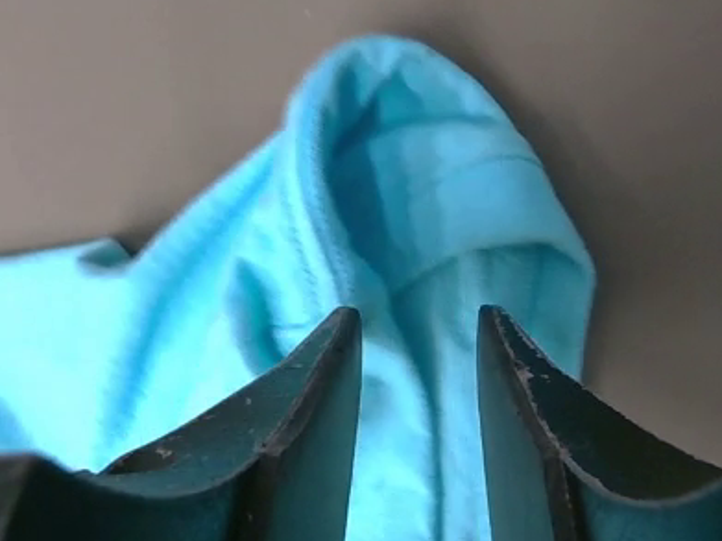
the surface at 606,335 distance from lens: 14.3 cm
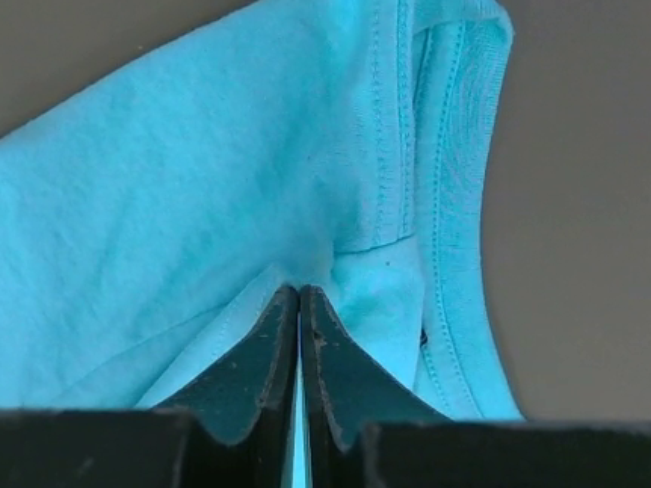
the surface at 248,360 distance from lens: 9.7 cm
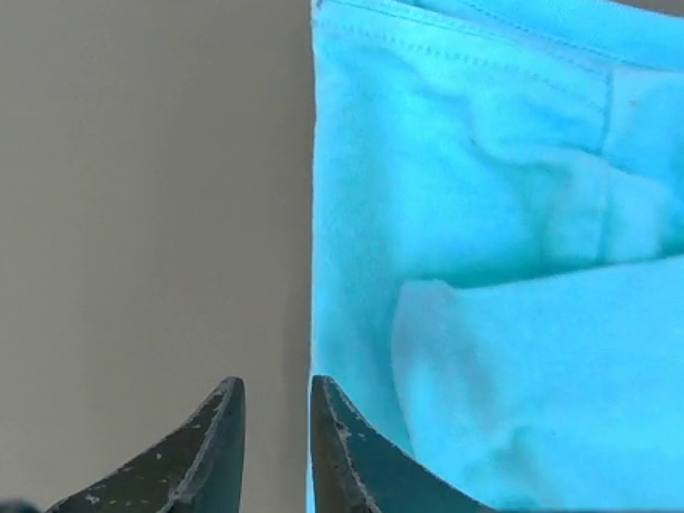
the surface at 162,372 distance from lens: 18.2 cm
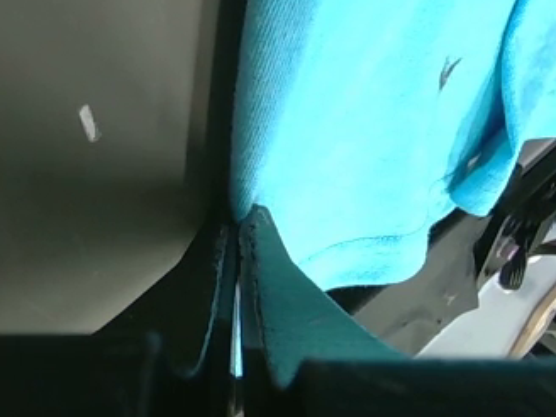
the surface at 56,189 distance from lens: 10.5 cm
